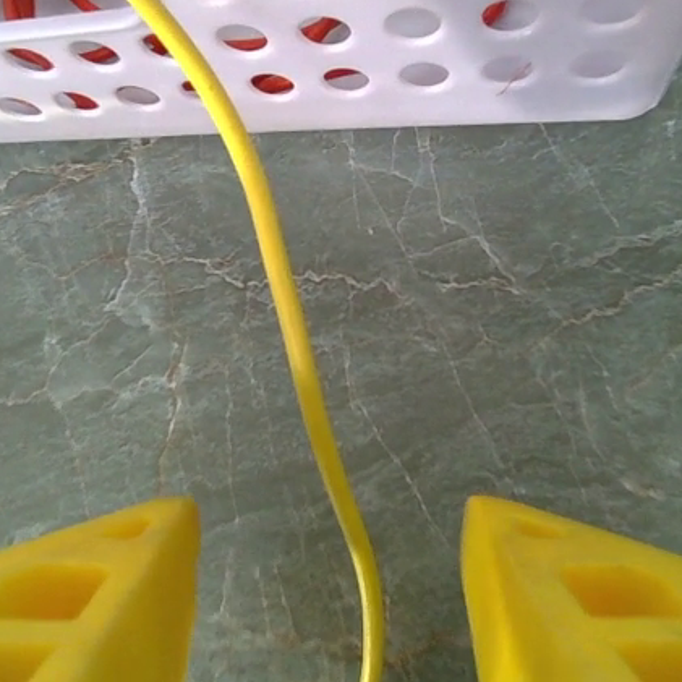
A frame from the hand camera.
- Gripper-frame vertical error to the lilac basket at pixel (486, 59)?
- up 6.1 cm
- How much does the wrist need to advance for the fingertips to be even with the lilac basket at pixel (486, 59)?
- 4.3 cm
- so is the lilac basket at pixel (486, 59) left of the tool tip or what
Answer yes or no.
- no
